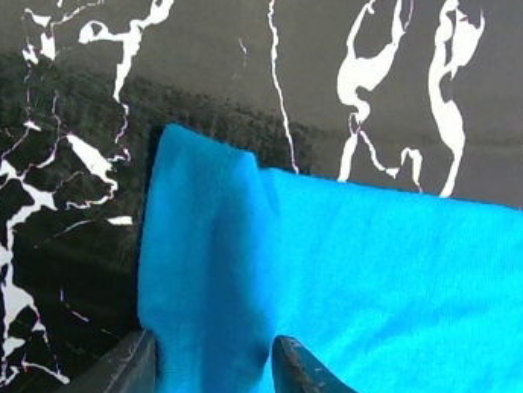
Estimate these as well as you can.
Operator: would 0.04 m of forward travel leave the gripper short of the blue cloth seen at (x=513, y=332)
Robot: yes
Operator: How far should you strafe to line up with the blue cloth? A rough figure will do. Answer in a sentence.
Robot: The left/right gap between the gripper fingers and the blue cloth measures 0.12 m to the right.
